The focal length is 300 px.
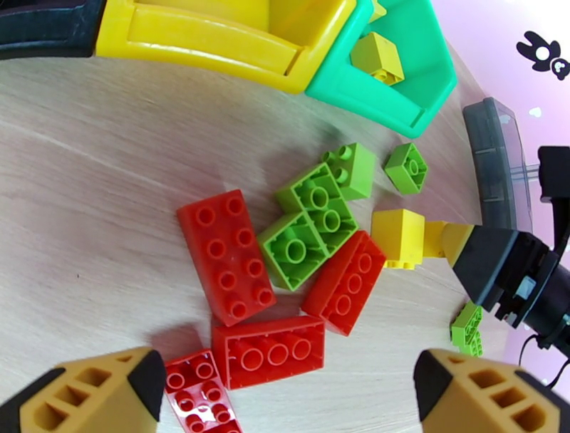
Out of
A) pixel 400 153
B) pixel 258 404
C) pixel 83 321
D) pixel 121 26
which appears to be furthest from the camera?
pixel 400 153

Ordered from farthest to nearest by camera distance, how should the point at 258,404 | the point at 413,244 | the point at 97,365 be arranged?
the point at 413,244
the point at 258,404
the point at 97,365

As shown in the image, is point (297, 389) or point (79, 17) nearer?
point (79, 17)

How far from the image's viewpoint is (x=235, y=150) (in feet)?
0.559

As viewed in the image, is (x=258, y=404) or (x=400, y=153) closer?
(x=258, y=404)

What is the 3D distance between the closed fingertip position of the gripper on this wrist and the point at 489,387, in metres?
0.063

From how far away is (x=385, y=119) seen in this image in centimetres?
20.0

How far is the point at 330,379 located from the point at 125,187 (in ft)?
0.622

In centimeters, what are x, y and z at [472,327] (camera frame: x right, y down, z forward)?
(23.7, 13.6, 30.9)

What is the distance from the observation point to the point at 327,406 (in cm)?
19.8

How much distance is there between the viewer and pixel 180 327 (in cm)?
14.6

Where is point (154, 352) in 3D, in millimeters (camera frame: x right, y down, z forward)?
(-44, 43, 84)

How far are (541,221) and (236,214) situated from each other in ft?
2.759

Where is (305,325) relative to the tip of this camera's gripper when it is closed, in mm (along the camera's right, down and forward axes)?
(7, 10, 71)

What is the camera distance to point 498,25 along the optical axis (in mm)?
306

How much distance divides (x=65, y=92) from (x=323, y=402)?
0.268 m

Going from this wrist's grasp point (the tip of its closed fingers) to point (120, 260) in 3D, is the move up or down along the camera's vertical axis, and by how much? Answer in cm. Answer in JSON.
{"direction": "up", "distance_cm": 2.9}

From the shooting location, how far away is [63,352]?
0.351 feet

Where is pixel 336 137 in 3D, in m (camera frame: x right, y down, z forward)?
(0.036, -0.063, 0.216)

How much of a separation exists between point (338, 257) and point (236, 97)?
0.119 m

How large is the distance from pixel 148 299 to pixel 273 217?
0.088 m

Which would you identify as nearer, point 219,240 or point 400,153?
point 219,240

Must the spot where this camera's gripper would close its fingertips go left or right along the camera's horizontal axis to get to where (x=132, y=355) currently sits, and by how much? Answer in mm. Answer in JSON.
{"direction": "left", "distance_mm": 52}

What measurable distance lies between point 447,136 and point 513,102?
34.3 centimetres

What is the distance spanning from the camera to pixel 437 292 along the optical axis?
11.43 inches

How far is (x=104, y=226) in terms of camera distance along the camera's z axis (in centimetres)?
12.8

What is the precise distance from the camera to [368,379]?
0.223 m
